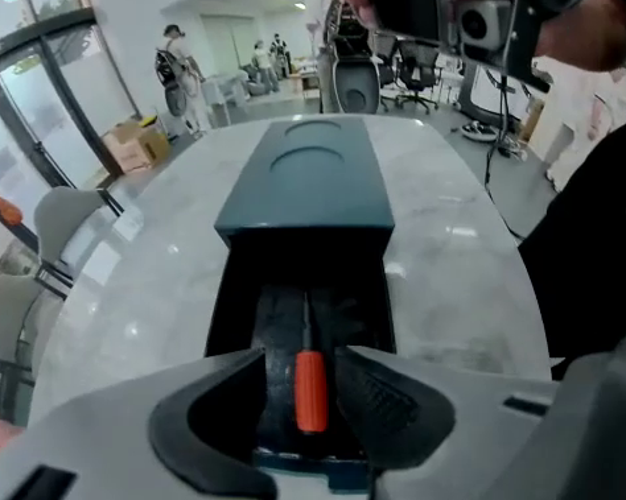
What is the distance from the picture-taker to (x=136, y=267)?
0.732 ft

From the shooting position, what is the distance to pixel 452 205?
0.779 feet

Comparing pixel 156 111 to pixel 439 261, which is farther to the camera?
pixel 156 111

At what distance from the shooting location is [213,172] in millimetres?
348

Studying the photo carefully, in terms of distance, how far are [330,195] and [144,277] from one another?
25.4 centimetres

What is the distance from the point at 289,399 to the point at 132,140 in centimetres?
335.2

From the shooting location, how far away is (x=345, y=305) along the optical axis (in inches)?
6.56

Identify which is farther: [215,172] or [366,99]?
[366,99]

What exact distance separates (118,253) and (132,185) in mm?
2878

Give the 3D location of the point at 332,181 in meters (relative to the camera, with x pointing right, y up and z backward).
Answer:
(0.017, 0.061, -0.173)

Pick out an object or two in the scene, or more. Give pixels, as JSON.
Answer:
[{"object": "screwdriver", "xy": [311, 392]}]

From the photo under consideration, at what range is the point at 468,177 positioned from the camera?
274 millimetres

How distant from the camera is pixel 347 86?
0.951m

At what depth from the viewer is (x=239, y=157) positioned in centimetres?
37.1

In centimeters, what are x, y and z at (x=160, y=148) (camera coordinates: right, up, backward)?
(-220.6, 151.4, -227.8)

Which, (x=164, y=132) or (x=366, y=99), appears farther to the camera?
(x=164, y=132)

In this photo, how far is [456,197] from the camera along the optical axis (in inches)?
9.72

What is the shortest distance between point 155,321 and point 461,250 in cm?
34.8
